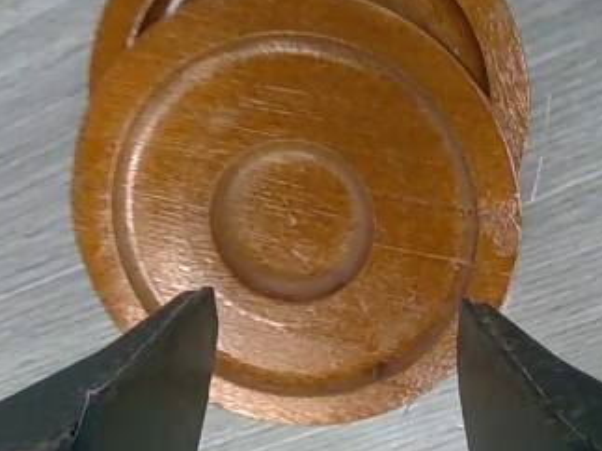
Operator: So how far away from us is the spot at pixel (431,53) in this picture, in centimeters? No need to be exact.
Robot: ~16 cm.
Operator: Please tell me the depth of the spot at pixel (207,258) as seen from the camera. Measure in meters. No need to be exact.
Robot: ~0.18 m.
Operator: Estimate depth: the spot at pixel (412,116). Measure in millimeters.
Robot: ~162 mm.
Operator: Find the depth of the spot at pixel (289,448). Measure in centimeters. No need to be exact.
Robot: ~22 cm.
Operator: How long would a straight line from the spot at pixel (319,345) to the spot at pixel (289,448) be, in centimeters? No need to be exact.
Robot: ~5 cm.
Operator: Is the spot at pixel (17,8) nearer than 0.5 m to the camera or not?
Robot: Yep.
